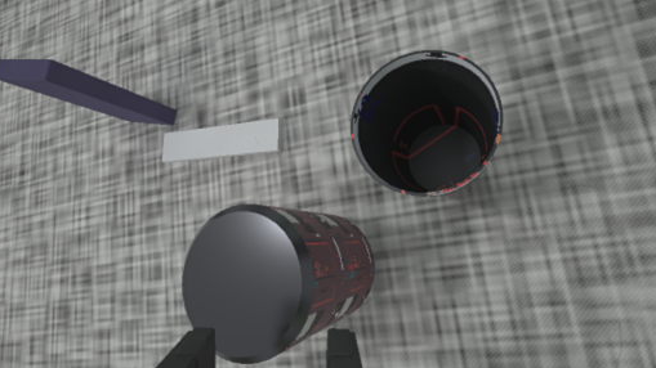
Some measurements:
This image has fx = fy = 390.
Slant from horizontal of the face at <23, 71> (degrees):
1
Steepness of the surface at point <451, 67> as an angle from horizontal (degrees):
85
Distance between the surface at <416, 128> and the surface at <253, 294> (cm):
15
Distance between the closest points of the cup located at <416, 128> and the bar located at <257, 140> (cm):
10
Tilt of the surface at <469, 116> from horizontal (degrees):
84
